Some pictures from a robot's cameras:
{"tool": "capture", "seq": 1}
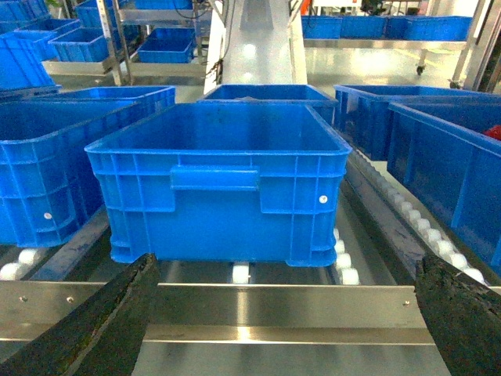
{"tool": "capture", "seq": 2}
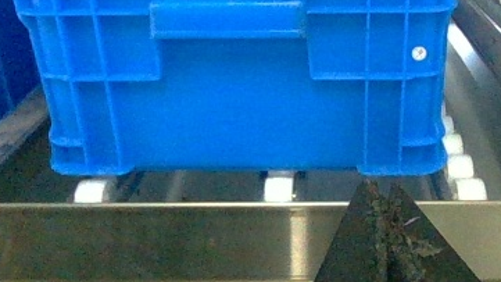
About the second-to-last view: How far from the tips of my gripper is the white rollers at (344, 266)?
37.5cm, roughly.
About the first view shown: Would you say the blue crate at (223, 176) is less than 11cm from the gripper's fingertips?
No.
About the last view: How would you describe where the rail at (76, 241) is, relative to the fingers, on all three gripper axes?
The fingertips need to go 18.0cm left, 21.4cm down and 19.5cm forward.
